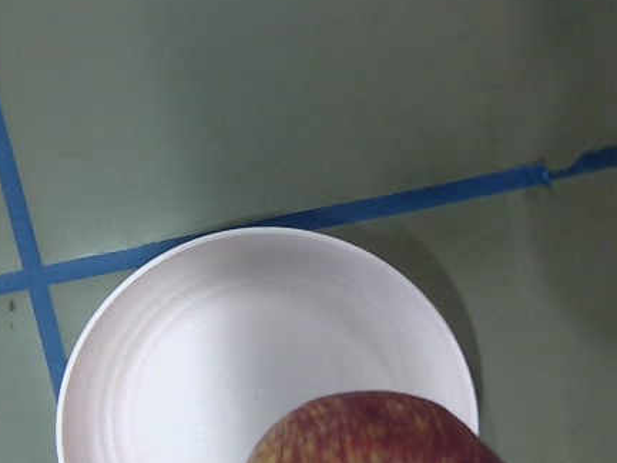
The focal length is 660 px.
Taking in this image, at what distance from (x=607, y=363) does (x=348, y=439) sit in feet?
0.814

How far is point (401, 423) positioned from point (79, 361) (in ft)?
0.712

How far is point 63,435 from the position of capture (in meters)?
0.310

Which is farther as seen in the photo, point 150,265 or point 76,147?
point 76,147

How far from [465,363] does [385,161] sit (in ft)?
0.343

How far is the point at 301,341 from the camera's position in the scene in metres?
0.327

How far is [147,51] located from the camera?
325mm

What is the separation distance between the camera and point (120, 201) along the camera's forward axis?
0.330m

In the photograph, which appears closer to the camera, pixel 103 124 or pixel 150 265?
pixel 150 265

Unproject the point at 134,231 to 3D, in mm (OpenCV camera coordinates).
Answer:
(-86, 0, 331)

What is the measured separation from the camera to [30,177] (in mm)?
330

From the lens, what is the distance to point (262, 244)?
308 mm

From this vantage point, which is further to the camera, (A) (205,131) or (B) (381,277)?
(A) (205,131)

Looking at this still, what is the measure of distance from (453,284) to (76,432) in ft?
0.652

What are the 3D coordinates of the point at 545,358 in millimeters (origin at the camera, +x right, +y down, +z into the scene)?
(120, 64, 328)

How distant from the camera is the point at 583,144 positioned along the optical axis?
1.054ft

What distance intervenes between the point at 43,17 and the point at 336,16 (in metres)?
0.140

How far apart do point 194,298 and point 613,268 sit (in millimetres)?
208

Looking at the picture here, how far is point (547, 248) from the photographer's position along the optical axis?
0.325 meters

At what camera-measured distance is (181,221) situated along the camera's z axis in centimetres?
33.0

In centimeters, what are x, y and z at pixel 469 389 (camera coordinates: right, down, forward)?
(7.5, 7.4, 30.3)
